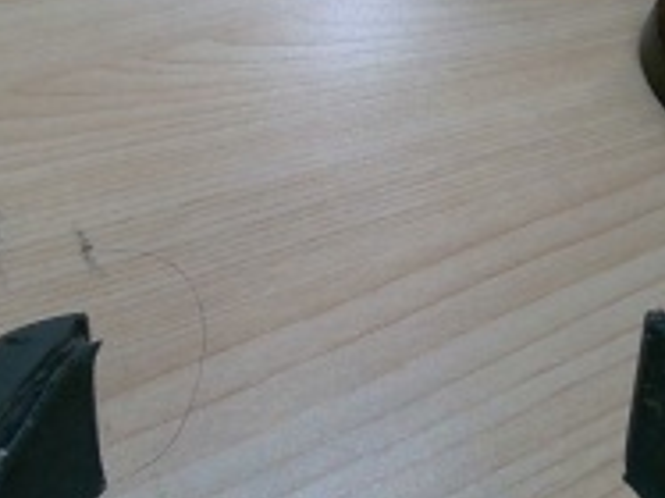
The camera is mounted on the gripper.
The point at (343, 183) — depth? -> It's about 21.7 cm away.
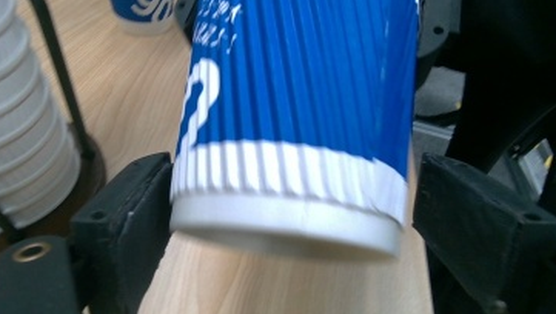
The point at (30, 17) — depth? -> It's about 32.5 cm away.
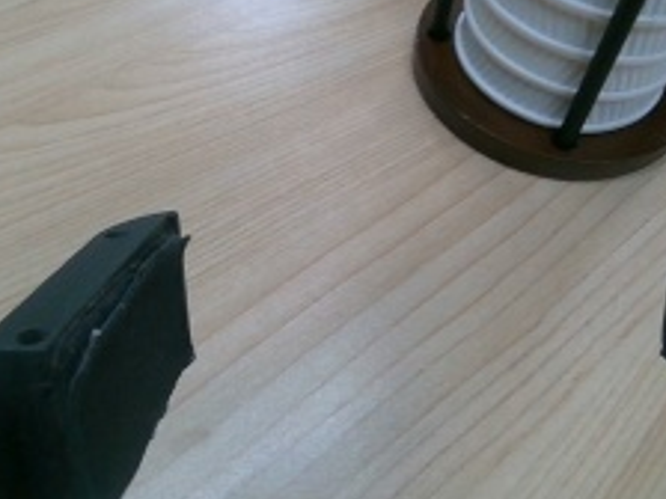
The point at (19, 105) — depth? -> It's about 22.2 cm away.
